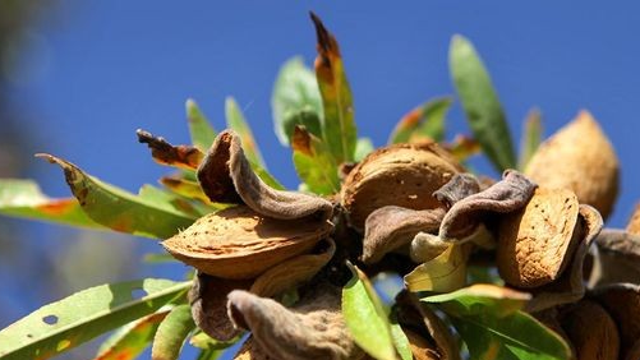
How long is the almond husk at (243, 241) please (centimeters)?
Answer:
3.3 cm
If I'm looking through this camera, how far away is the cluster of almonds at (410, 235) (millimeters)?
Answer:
319 mm
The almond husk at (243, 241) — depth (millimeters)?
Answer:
308 mm
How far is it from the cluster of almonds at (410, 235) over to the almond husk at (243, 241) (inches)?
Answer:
1.4 in
